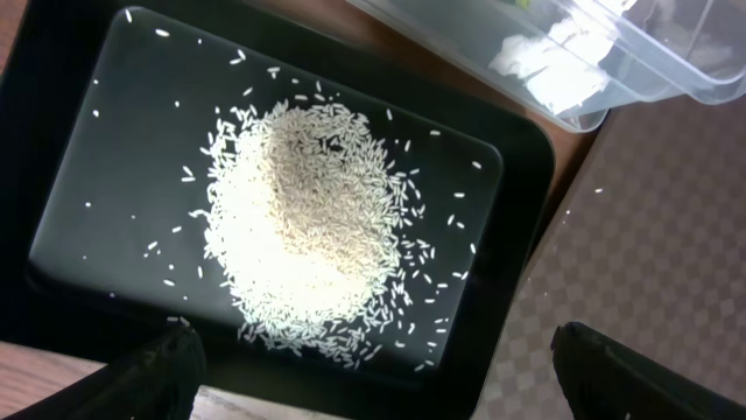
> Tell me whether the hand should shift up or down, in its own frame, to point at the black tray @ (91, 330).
Down
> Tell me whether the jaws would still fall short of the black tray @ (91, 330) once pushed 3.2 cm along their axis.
Yep
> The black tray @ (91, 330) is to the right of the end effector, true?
Nope
